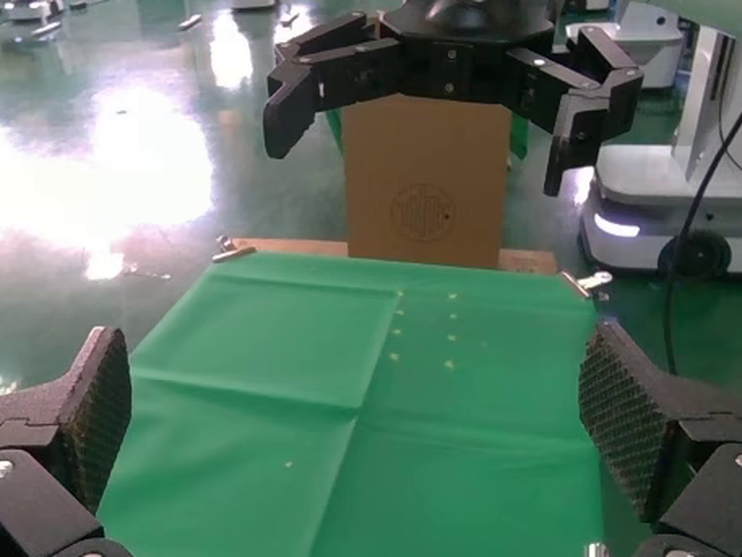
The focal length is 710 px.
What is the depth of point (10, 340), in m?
2.27
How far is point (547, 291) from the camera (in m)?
1.06
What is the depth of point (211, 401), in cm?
85.0
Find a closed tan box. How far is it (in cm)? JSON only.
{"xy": [426, 181], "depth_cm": 175.0}
